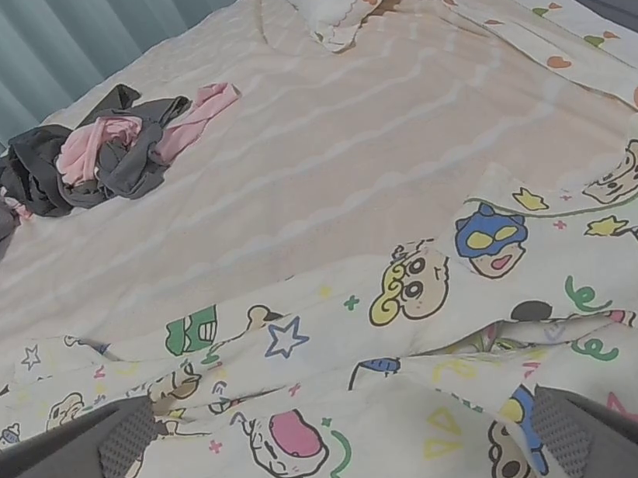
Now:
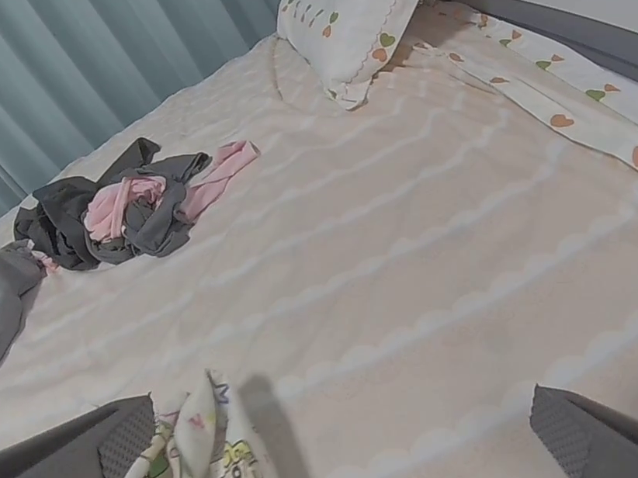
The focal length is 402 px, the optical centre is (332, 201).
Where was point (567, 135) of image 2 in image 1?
[565, 75]
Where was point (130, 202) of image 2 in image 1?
[103, 143]
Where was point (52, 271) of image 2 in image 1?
[26, 219]
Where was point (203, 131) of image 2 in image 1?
[185, 77]
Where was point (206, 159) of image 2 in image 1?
[185, 102]
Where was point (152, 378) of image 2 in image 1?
[119, 319]
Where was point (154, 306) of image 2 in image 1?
[125, 247]
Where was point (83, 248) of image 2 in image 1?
[55, 193]
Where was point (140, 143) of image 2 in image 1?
[120, 90]
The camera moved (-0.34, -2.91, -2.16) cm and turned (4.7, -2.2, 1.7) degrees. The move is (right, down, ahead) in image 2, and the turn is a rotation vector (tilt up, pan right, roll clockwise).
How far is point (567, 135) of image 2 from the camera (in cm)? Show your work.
Same point in image 1: (565, 75)
Lens distortion: too large to triangulate
Depth by eye ≈ 32.7 cm
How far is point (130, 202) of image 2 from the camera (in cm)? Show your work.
Same point in image 1: (103, 143)
Lens distortion: too large to triangulate
Depth by eye ≈ 52.6 cm
